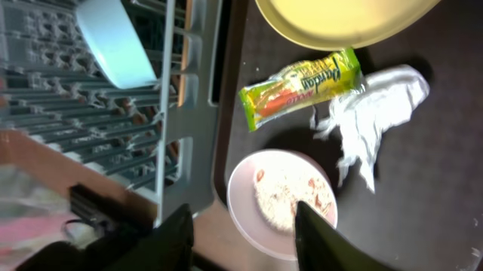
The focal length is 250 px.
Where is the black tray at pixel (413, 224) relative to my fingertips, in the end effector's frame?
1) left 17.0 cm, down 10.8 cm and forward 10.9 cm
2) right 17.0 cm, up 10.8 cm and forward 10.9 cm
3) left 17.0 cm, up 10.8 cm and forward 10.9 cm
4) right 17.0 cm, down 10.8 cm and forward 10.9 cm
4)
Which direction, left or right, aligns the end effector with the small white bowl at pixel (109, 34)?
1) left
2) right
1)
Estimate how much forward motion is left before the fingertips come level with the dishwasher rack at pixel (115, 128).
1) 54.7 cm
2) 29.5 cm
2)
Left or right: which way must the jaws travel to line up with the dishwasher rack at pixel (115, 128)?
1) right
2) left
2)
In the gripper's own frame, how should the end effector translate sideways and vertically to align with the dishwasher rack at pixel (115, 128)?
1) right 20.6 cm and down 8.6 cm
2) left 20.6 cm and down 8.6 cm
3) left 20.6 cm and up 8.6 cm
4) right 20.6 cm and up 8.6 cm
2)
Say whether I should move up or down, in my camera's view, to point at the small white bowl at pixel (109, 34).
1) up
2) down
1)
